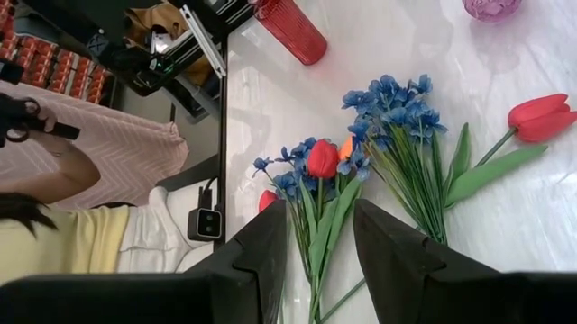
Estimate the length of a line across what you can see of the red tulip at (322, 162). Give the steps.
Physical size ≈ 4.5 cm
Endpoints: (319, 177), (327, 141)
Size in pixels = √((327 - 319)² + (177 - 141)²) = 37 px
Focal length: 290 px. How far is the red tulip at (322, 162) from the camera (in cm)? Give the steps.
Distance from the camera = focal length × physical size / size in pixels = 290 × 4.5 / 37 = 35.3 cm
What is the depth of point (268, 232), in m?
0.08
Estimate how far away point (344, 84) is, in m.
0.41
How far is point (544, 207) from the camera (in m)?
0.25
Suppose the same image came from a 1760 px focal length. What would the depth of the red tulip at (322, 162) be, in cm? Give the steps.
Distance from the camera = focal length × physical size / size in pixels = 1760 × 4.5 / 37 = 214.1 cm
